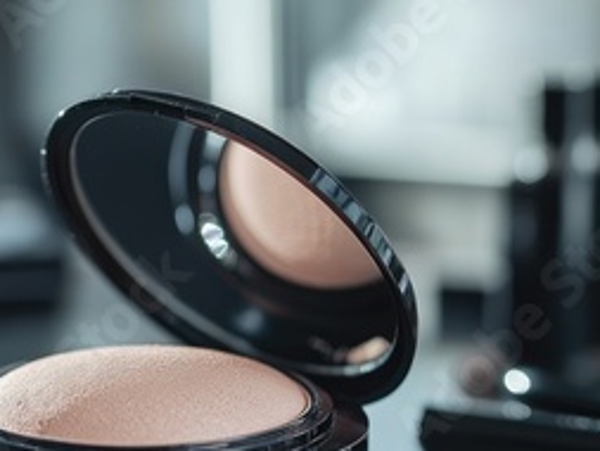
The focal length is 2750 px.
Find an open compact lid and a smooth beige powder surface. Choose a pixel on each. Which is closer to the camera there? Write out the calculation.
Open compact lid: pixel (233, 238), depth: about 51.2 cm
Smooth beige powder surface: pixel (141, 397), depth: about 45.7 cm
Depths: 45.7 < 51.2
Closer: smooth beige powder surface
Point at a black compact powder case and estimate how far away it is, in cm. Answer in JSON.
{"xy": [200, 300], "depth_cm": 51.4}
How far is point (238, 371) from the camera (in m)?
0.472
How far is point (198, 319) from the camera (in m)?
0.512
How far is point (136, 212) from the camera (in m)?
0.510
